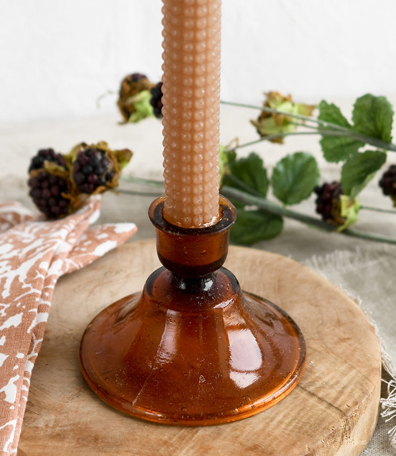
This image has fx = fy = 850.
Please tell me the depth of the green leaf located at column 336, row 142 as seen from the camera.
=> Approximately 41.4 centimetres.
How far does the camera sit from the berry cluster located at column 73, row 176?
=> Approximately 41.5 centimetres.
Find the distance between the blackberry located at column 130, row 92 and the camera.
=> Approximately 46.0 centimetres.
